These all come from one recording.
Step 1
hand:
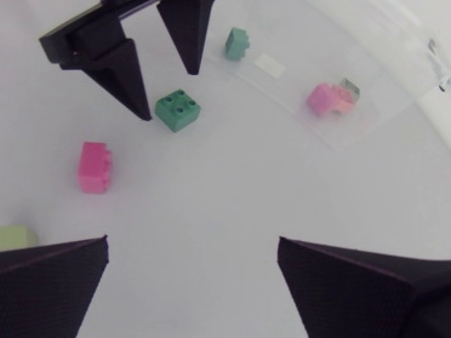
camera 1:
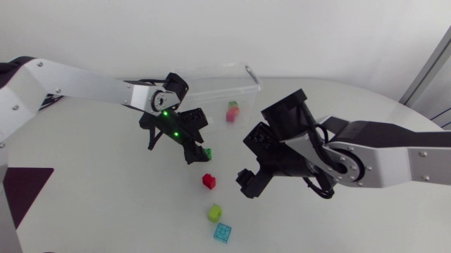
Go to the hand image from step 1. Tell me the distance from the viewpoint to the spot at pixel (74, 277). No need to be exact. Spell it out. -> seven centimetres
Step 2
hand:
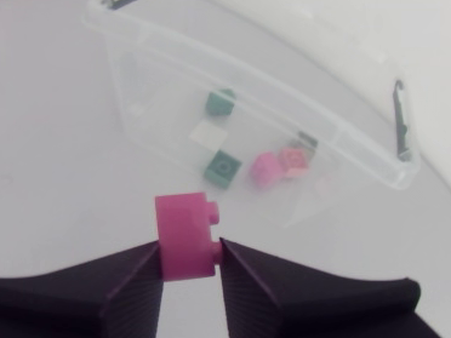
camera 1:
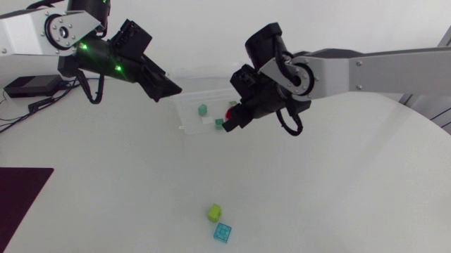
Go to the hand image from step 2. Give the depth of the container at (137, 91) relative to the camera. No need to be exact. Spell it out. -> twenty-three centimetres
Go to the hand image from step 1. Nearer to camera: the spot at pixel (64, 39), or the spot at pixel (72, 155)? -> the spot at pixel (64, 39)
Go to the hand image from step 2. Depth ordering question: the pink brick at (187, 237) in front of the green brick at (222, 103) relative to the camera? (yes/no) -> yes
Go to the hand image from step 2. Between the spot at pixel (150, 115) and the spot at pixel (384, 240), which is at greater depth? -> the spot at pixel (384, 240)
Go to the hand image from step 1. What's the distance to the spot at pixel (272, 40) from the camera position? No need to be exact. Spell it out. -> twenty-nine centimetres
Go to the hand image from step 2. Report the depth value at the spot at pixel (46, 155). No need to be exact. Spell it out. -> twenty-eight centimetres
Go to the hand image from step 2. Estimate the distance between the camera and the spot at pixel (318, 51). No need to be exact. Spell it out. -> twenty-nine centimetres
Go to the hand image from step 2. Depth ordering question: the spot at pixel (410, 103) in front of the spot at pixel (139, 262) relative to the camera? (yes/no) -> no
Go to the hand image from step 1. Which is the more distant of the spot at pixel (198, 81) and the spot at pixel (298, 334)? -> the spot at pixel (198, 81)
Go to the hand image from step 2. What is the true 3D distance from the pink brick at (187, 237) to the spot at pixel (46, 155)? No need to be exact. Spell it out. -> twenty-seven centimetres
